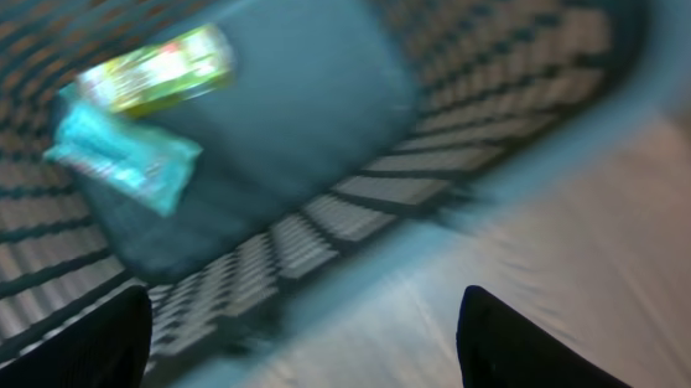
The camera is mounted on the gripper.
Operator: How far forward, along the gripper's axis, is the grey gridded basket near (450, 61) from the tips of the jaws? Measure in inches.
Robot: Close to 11.6 inches.
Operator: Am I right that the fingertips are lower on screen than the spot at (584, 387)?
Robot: No.
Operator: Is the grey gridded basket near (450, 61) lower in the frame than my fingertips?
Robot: No.
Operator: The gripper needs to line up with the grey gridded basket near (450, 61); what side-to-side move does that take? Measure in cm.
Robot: Estimate: 13.6 centimeters right.
